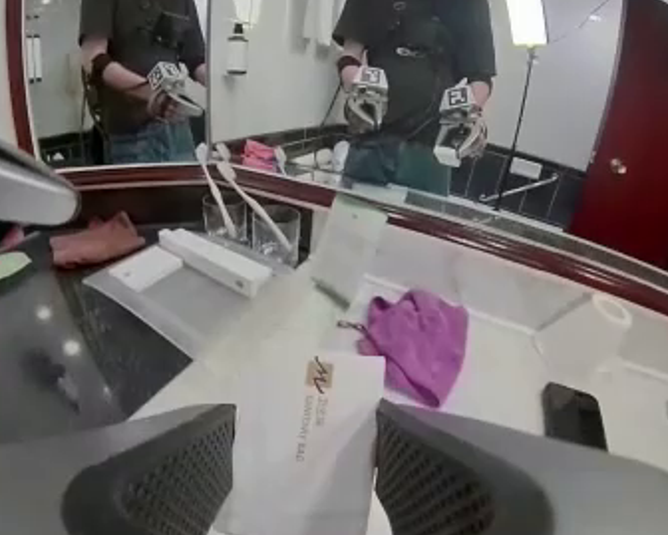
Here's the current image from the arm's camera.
Estimate the camera's range to the spot at pixel (529, 277).
1. 39.3cm
2. 18.3cm
1. 39.3cm
How far does the camera sit from the white toiletry packet near (299, 434)?
1. 18.5cm
2. 10.3cm
2. 10.3cm
Depth of the spot at pixel (293, 28) minus depth of the spot at pixel (334, 446)?
1. 52.0cm
2. 29.3cm
3. 162.9cm
4. 92.0cm
4. 92.0cm
What's the range from the camera to the spot at pixel (305, 187)?
1. 6.6cm
2. 47.3cm
3. 12.7cm
4. 24.6cm
2. 47.3cm
Which object, the spot at pixel (84, 386) or the spot at pixel (221, 480), has more distance to the camera?
1. the spot at pixel (221, 480)
2. the spot at pixel (84, 386)
2. the spot at pixel (84, 386)
